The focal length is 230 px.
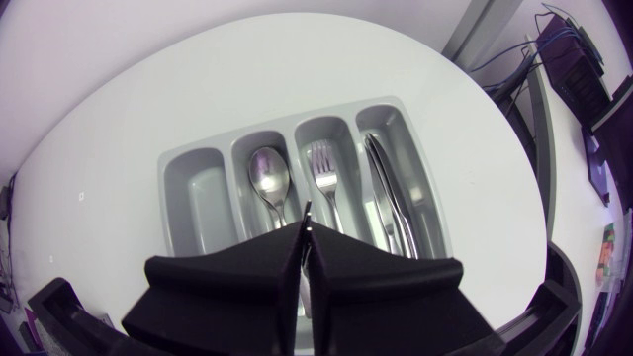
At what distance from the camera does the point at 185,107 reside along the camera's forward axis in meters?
0.303

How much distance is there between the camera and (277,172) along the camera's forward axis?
0.244 metres

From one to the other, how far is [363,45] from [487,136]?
0.854 feet

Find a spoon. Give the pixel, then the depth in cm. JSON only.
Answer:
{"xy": [267, 177], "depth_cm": 24.1}

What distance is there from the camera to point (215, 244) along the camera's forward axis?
0.242 meters

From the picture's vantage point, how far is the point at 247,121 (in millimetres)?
292

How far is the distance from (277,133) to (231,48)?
0.749 ft

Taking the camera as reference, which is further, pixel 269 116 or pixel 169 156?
pixel 269 116

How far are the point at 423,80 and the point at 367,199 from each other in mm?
232

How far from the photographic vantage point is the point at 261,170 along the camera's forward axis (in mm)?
240

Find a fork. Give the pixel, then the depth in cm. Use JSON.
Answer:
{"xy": [321, 162], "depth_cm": 25.5}

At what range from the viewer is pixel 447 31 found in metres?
0.538

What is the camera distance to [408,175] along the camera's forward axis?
0.243m

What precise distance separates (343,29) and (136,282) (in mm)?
534

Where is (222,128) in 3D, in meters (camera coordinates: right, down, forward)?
(-0.117, -0.053, 0.289)

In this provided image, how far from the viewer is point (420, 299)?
40 millimetres

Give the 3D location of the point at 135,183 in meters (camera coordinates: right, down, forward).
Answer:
(-0.261, 0.025, 0.267)

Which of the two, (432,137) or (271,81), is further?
(271,81)

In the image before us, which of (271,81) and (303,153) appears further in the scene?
(271,81)
